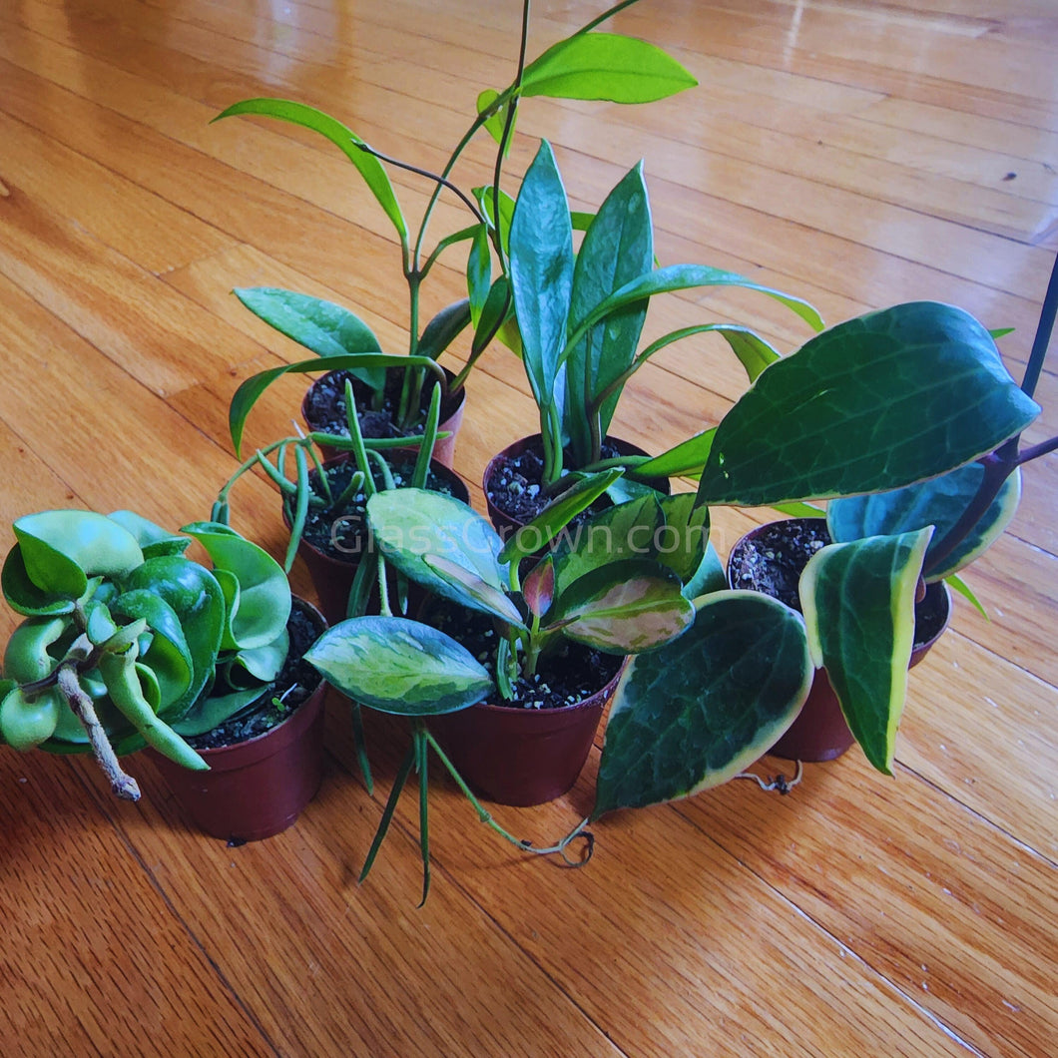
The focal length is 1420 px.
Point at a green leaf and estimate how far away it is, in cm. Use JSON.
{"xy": [866, 409], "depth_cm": 43.8}
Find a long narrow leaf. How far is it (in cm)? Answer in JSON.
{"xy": [335, 139], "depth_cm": 59.7}
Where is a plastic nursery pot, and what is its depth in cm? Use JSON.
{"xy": [821, 699], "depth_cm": 56.1}
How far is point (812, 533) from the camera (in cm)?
59.8
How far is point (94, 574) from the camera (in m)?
0.489
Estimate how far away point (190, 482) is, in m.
0.724
